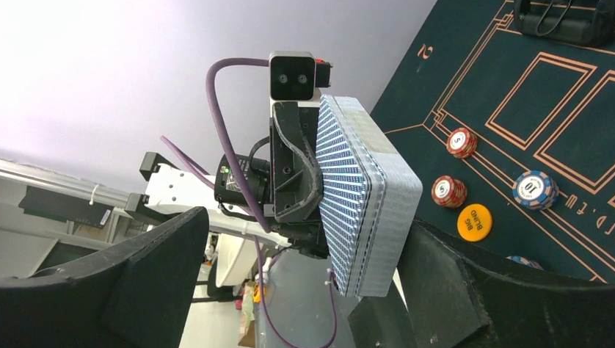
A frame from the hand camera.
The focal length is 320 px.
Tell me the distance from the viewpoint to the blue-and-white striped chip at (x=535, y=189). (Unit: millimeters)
338 mm

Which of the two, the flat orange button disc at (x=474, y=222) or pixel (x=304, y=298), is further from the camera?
pixel (x=304, y=298)

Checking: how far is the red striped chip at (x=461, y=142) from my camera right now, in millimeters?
452 mm

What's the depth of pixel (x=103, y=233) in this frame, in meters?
2.967 m

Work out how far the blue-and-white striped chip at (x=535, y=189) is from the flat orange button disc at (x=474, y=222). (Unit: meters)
0.087 m

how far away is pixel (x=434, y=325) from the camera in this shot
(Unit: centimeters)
9.8 cm

